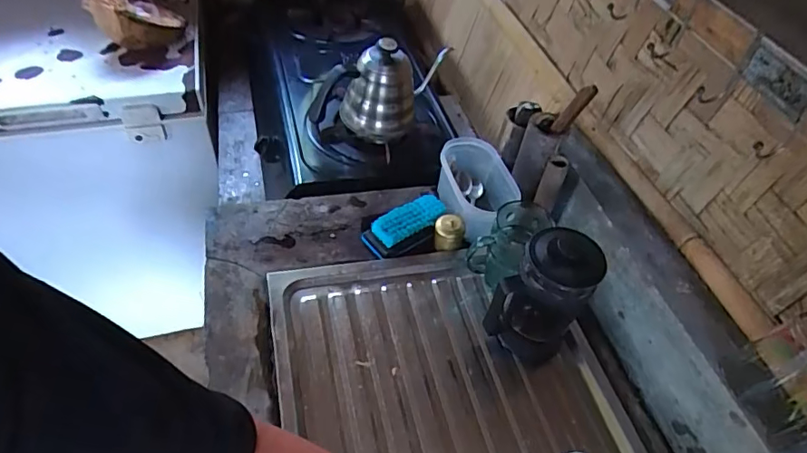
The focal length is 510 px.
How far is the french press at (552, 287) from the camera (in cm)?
62.1
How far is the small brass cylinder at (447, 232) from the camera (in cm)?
76.8
